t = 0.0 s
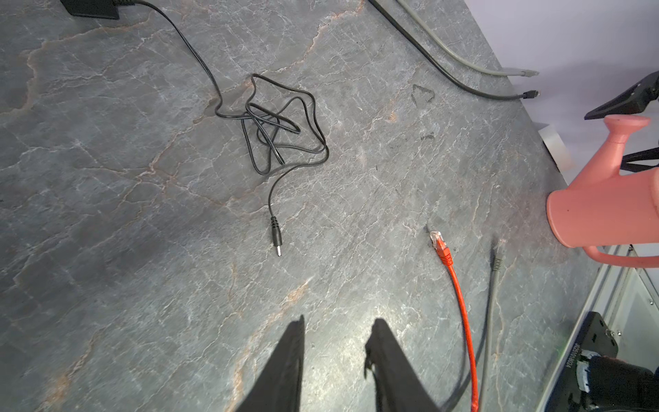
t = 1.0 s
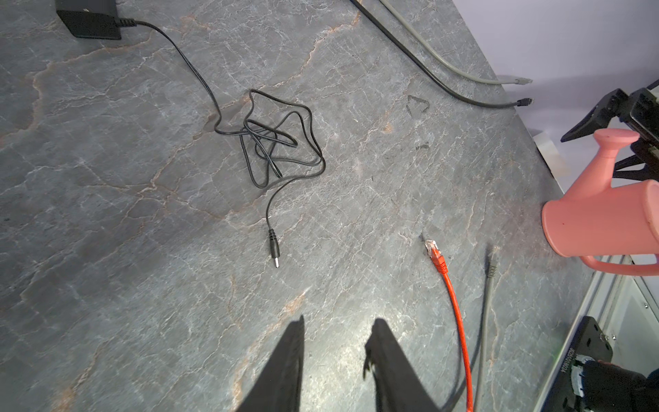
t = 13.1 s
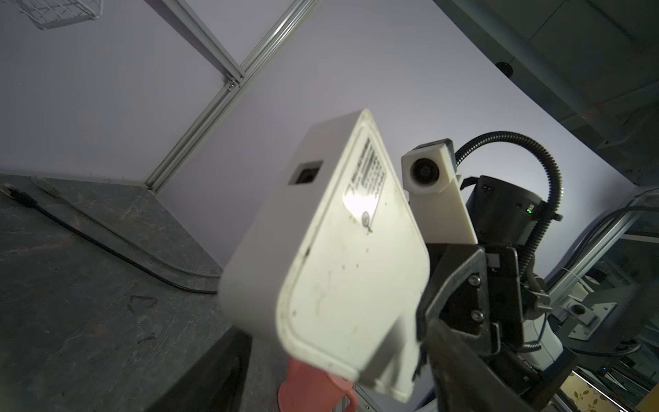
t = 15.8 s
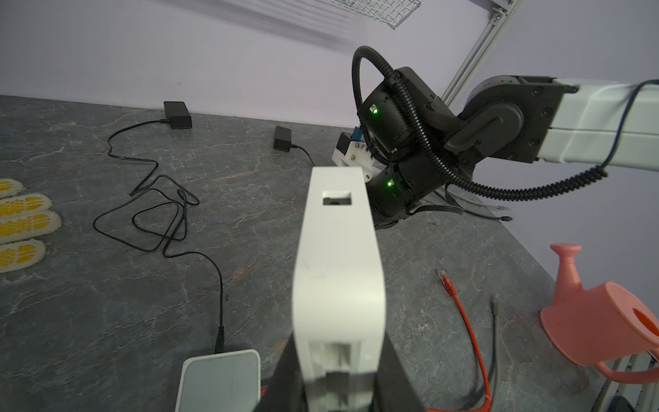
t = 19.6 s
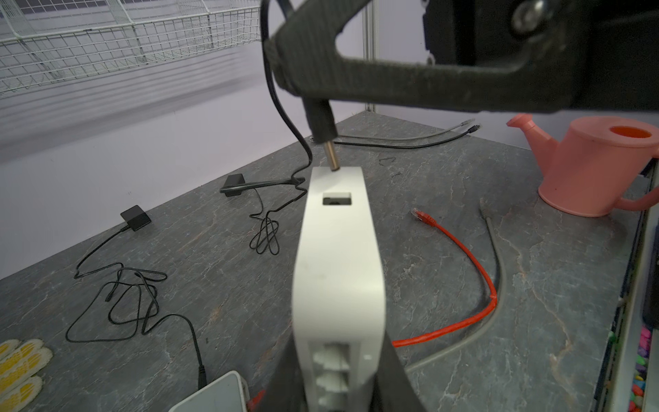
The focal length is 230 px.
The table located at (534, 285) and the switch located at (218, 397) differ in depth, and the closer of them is the switch.
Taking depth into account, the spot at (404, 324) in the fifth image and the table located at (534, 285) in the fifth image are 18cm apart.
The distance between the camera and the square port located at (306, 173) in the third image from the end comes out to 7cm.
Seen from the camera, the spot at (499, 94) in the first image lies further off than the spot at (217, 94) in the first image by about 18cm.
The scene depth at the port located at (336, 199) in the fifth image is 9cm.
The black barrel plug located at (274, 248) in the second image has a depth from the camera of 22cm.
